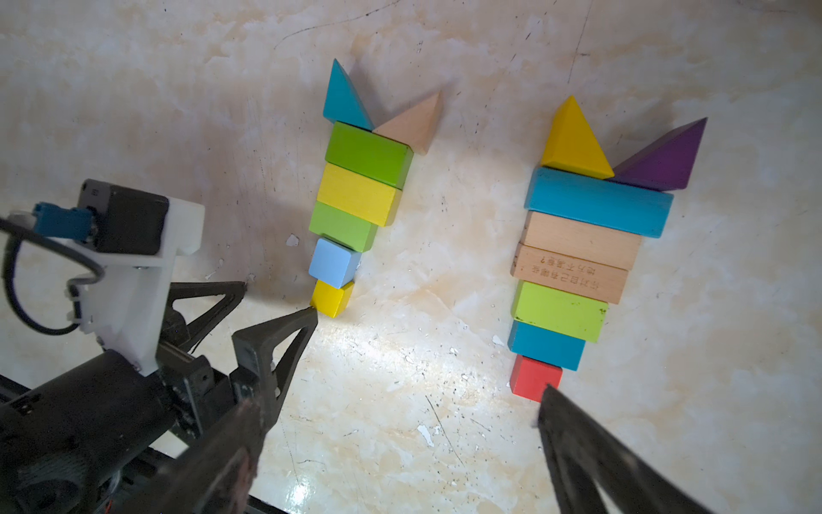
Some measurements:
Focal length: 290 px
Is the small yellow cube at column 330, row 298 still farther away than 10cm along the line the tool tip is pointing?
yes
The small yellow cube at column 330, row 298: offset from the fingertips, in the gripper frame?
left: 6.0cm, down: 5.5cm and forward: 13.3cm
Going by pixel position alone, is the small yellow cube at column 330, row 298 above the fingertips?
yes
